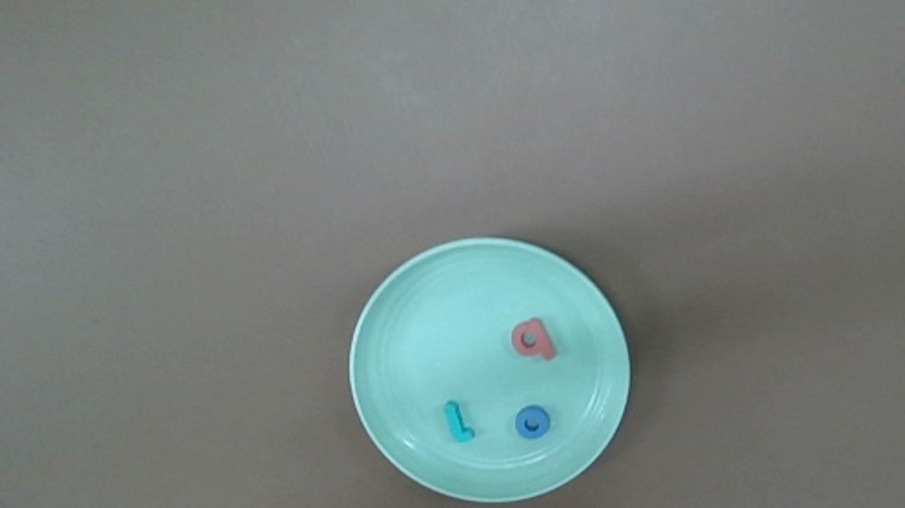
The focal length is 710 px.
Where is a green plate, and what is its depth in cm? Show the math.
Position in the image: (450, 357)
Endpoints: (350, 370), (629, 370)
Size in pixels = 629 - 350 = 279 px
True size ≈ 19.8 cm
Distance = focal length · true size / size in pixels = 710 · 19.8 / 279 = 50.4 cm
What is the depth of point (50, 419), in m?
0.532
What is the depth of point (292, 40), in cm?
46.5
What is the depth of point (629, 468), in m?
0.548
